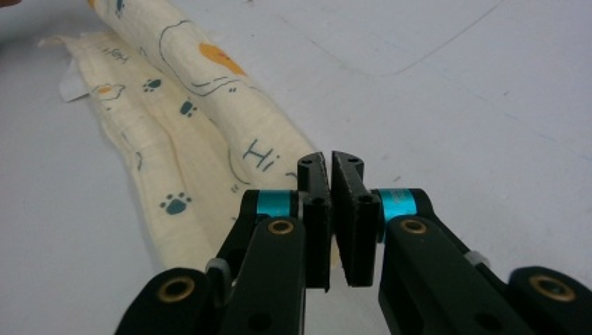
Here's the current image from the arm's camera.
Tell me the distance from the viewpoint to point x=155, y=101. Around 23 cm.
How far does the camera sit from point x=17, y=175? Around 22 cm.
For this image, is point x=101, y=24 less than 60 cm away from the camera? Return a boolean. True
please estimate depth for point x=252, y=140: Around 17 cm.
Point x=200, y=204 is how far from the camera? Around 18 cm.
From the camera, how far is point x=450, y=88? Around 19 cm.
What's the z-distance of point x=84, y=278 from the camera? Around 17 cm.
